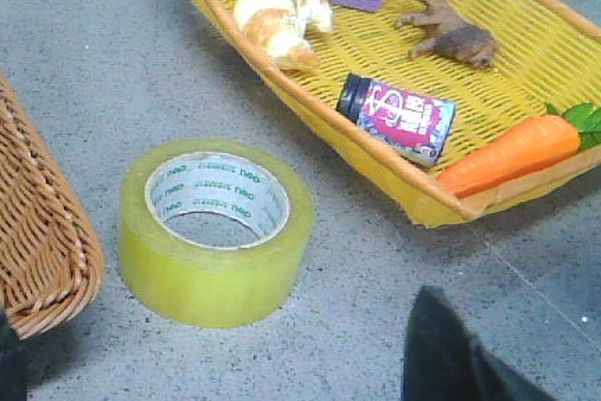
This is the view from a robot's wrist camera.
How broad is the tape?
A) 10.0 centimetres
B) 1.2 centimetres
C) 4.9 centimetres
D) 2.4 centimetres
A
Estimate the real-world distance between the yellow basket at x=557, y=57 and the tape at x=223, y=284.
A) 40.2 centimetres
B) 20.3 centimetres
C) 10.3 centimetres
A
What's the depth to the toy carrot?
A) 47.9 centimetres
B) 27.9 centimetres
A
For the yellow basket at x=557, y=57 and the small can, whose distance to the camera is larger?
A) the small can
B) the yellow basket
B
